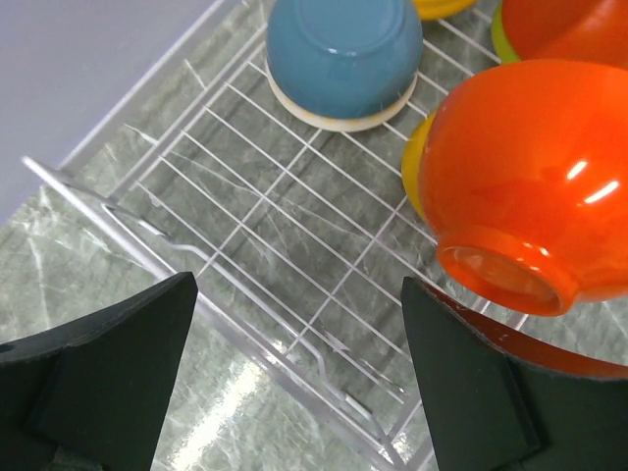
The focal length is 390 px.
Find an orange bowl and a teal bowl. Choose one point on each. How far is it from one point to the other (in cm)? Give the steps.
Orange bowl: at (569, 25), depth ≈ 26.2 cm
Teal bowl: at (343, 59), depth ≈ 24.7 cm
Difference in the image plane ≈ 16.0 cm
Depth difference = 26.2 - 24.7 = 1.5 cm
Total distance = √(difference in the image plane² + depth difference²) = √(16.0² + 1.5²) = 16.1 cm
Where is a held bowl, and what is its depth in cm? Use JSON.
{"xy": [530, 186], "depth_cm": 12.0}
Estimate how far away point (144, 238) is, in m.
0.326
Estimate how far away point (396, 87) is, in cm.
27.0
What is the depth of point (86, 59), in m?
0.303
